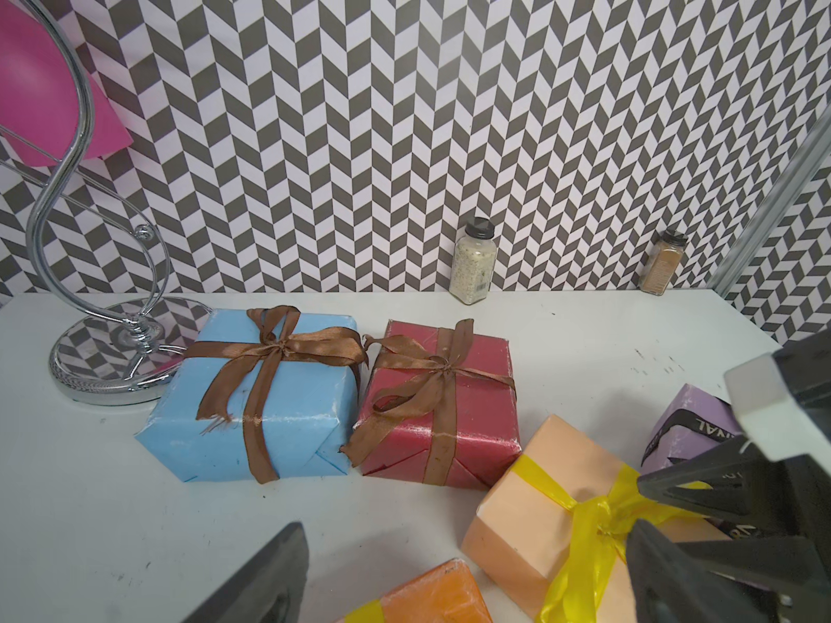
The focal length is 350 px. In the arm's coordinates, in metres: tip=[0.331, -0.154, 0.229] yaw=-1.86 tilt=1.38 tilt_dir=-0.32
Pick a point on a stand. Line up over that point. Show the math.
Stand: at (98, 371)
Going straight down, the gripper lands: below the image
Offset right in the image: about -0.315 m
Offset up in the image: about 0.204 m
Image right, in the arm's axes = (cos(yaw), sin(yaw)) = (cos(-1.86), sin(-1.86)) = (-0.285, -0.958)
Image up, in the arm's axes = (-sin(yaw), cos(yaw)) = (0.958, -0.285)
Move = offset right * image right + offset up * image up = -0.315 * (-0.285, -0.958) + 0.204 * (0.958, -0.285) = (0.285, 0.244) m
New position = tip + move = (0.331, -0.154) + (0.285, 0.244) = (0.616, 0.090) m
Length of the move = sqrt(0.285^2 + 0.244^2) = 0.375 m
Lined up already (within 0.02 m)? 0.375 >= 0.02, so no
